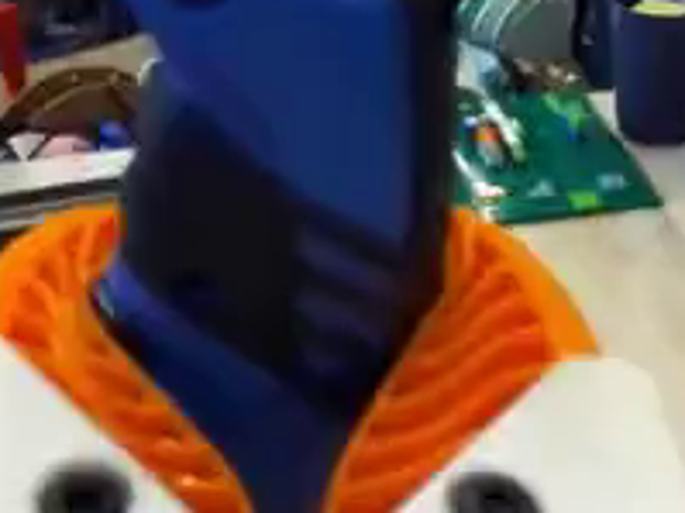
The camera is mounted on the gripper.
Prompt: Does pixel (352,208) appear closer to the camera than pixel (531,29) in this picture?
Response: yes

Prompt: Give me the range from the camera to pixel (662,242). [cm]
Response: Its depth is about 79.6 centimetres.

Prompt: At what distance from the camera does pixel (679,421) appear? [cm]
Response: Around 66.1 centimetres.

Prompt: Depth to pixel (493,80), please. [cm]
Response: The camera is 103.0 centimetres from pixel (493,80).

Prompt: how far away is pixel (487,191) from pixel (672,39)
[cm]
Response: Around 16.1 centimetres, point to point.

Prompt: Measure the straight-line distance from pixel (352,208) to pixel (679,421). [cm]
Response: Straight line: 54.8 centimetres.

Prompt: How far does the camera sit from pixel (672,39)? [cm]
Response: About 85.2 centimetres from the camera.

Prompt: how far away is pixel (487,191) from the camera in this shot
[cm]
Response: Its depth is about 84.9 centimetres.

